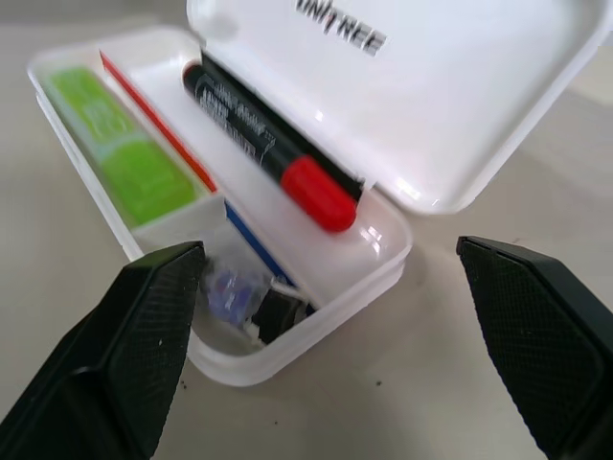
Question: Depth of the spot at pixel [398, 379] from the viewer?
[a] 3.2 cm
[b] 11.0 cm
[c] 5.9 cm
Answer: [b] 11.0 cm

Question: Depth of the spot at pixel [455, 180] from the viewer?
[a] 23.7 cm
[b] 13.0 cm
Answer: [b] 13.0 cm

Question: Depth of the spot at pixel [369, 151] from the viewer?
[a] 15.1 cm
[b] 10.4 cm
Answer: [a] 15.1 cm

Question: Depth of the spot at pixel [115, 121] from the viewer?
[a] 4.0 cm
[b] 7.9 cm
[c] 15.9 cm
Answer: [c] 15.9 cm

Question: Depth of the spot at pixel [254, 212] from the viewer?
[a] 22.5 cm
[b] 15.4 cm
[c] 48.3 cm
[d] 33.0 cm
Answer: [b] 15.4 cm

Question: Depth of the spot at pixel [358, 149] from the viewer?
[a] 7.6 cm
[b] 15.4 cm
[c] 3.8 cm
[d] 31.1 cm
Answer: [b] 15.4 cm

